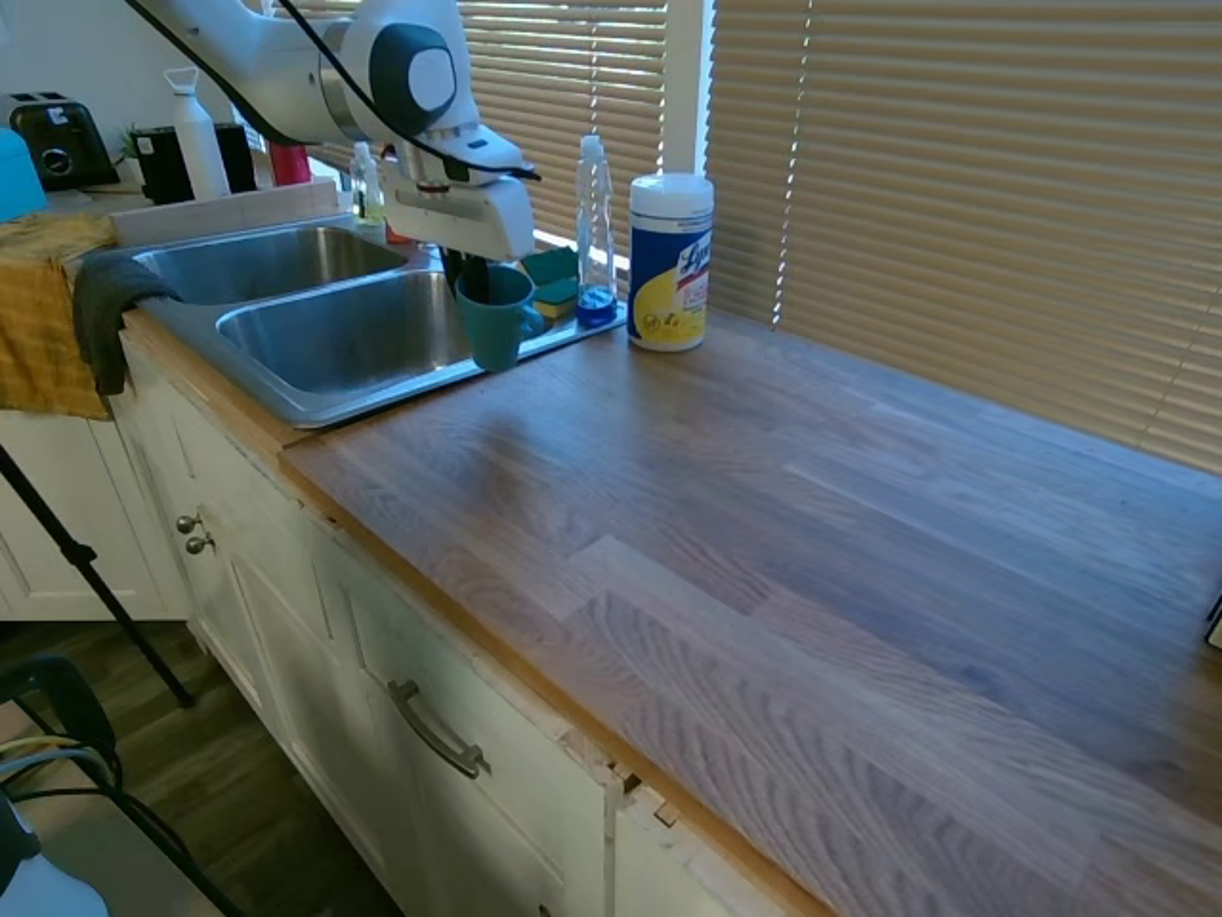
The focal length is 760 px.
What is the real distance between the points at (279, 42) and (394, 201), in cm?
21.7
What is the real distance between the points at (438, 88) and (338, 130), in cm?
9.1
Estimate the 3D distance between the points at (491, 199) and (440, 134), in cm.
7.6
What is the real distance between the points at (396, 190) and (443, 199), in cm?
7.8
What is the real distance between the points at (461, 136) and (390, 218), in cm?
16.5
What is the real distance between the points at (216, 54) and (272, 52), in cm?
4.7
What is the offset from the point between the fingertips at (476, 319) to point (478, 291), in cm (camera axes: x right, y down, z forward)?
0.8, -2.5, -3.4
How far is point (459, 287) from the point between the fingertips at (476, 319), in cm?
4.5
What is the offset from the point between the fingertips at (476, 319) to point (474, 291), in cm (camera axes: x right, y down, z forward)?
0.5, -2.4, -3.9
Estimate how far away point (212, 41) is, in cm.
56.7
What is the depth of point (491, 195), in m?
0.71
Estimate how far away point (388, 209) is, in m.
0.83
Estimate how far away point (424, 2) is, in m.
0.64
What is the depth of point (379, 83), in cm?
59.2
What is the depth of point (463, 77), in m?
0.70
